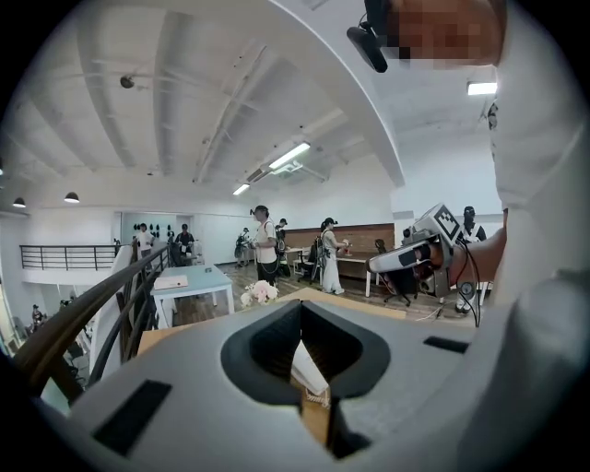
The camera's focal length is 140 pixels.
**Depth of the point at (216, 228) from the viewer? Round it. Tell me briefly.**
The point at (216, 228) sits about 5.3 m away.

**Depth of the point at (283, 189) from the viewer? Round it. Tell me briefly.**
The point at (283, 189) sits about 5.0 m away.

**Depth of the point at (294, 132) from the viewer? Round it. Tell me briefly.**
The point at (294, 132) sits about 2.6 m away.

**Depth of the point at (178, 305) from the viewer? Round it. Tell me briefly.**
The point at (178, 305) sits about 1.9 m away.

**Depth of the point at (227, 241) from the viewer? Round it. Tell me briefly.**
The point at (227, 241) sits about 5.5 m away.

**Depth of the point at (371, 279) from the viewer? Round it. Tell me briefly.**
The point at (371, 279) sits about 3.1 m away.

